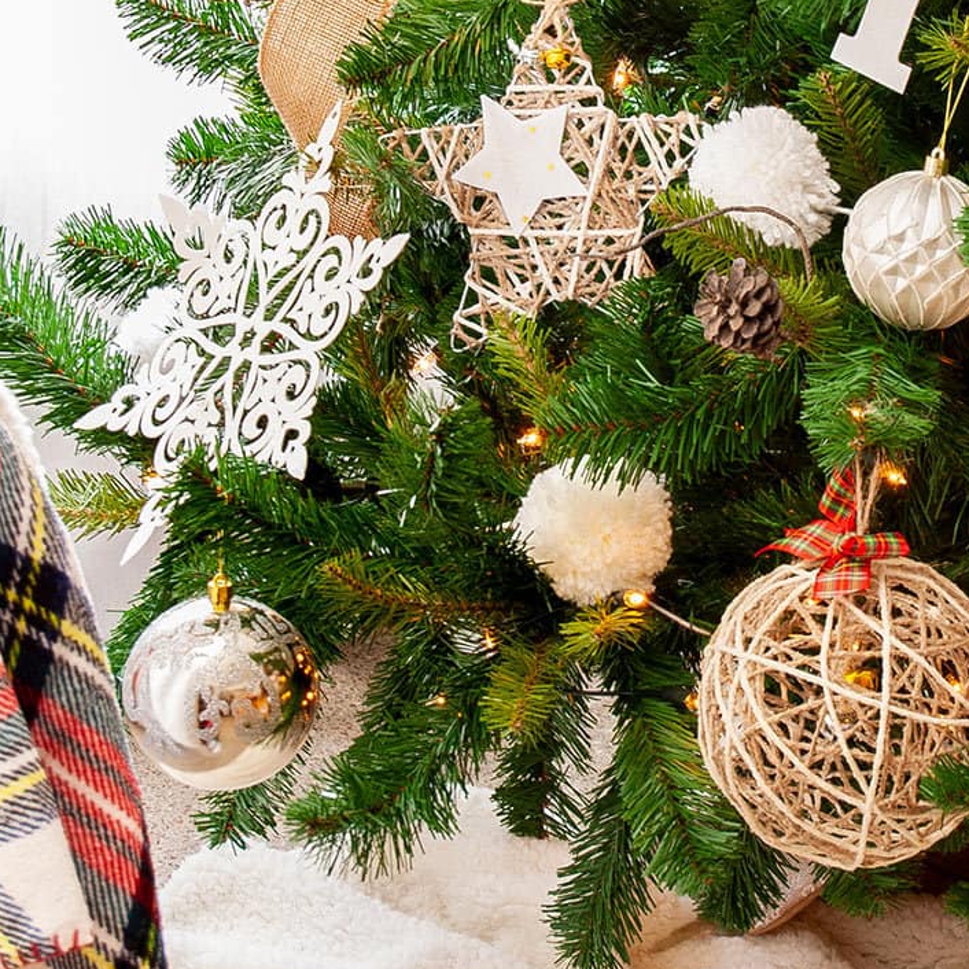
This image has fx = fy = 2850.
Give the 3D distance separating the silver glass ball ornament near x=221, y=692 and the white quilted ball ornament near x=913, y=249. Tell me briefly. Approximately 32.4 centimetres.
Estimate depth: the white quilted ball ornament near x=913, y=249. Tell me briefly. It's about 97.8 centimetres away.
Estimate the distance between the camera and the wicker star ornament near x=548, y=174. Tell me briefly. It's roughly 108.8 centimetres from the lens.
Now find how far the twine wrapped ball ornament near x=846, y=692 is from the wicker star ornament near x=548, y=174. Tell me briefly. It comes to 24.6 centimetres.
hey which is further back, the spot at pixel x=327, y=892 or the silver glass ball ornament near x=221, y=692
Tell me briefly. Farther: the spot at pixel x=327, y=892
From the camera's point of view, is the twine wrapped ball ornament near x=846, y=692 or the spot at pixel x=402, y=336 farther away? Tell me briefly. The farther one is the spot at pixel x=402, y=336.
